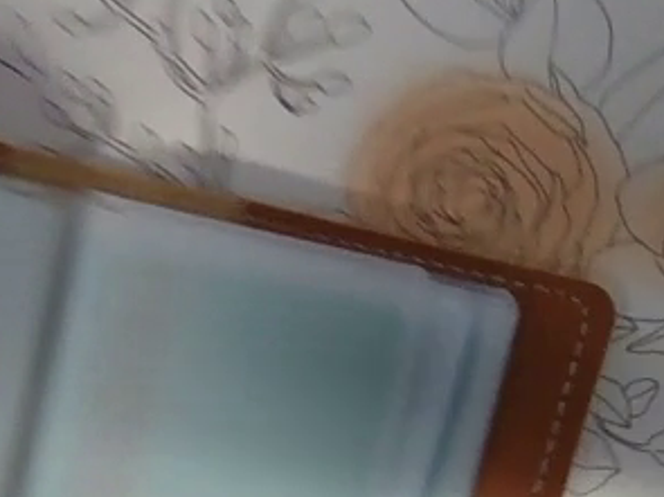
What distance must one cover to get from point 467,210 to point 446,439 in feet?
0.12

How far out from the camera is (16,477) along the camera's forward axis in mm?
157

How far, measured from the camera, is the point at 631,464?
0.15m

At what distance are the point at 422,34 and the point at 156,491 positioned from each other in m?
0.09

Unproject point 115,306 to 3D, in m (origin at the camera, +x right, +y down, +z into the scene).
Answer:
(-0.037, 0.010, 0.160)

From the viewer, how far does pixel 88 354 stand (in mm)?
160

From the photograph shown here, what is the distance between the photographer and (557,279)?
0.15 meters

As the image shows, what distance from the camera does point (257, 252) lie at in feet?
0.52

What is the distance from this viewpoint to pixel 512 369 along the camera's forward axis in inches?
5.90

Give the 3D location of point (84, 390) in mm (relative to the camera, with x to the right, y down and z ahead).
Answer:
(-43, 24, 160)

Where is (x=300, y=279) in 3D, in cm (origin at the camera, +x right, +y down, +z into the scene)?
(-0.6, 0.5, 15.6)

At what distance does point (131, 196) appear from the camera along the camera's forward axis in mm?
162

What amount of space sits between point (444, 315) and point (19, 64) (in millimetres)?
85

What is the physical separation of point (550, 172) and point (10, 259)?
3.28 inches

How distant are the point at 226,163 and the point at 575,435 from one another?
68mm

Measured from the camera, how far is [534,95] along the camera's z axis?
0.500 feet

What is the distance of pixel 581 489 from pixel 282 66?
3.13 inches

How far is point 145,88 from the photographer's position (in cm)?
16.3
